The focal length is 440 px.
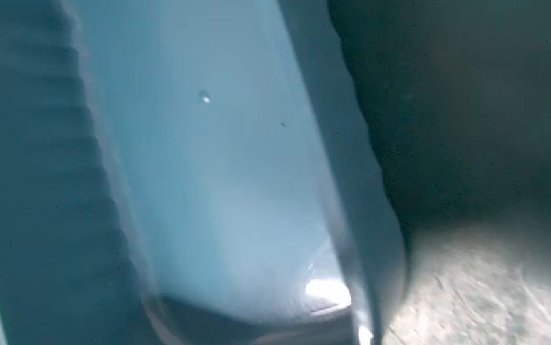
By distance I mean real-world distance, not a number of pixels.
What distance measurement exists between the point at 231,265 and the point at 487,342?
109 mm

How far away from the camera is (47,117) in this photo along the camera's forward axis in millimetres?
220

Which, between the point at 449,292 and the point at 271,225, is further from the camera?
the point at 271,225

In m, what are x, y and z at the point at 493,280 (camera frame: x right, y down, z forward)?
(0.075, 0.034, 0.149)

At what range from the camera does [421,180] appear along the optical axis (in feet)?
0.516

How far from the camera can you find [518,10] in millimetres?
136

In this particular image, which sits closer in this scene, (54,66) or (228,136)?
(228,136)

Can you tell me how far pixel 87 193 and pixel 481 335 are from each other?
0.609 feet

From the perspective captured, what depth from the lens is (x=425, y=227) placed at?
6.24 inches

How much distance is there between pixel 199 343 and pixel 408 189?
0.411 feet

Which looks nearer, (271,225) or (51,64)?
(271,225)

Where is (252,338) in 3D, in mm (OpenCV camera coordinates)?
(-10, 69, 203)

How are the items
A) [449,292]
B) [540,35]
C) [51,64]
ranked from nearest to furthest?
[540,35], [449,292], [51,64]

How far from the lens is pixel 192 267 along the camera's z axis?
217 mm

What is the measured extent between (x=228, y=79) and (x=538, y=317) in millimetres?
146

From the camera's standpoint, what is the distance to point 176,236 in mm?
220

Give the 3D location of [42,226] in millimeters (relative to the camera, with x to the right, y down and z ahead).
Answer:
(-104, 22, 205)

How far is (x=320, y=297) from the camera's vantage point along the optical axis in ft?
0.605

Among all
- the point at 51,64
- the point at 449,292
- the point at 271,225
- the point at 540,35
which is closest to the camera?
the point at 540,35

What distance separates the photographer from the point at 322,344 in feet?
0.602

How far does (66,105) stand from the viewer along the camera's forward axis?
0.750ft

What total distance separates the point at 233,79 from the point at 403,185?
8.6cm

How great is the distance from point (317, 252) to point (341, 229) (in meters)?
0.084
